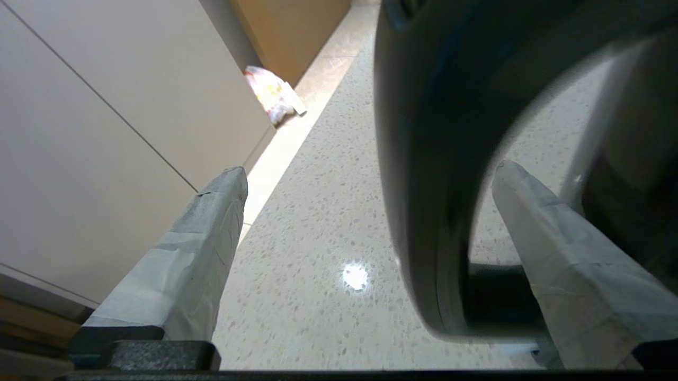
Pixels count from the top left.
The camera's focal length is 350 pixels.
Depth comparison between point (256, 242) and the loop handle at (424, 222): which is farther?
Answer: Point (256, 242), it's more distant.
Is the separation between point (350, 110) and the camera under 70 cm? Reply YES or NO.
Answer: YES
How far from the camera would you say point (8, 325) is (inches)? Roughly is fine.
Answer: 46 in from the camera.
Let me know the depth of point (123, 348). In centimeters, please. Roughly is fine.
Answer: I'd estimate 7 cm.
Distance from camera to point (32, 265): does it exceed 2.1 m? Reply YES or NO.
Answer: NO
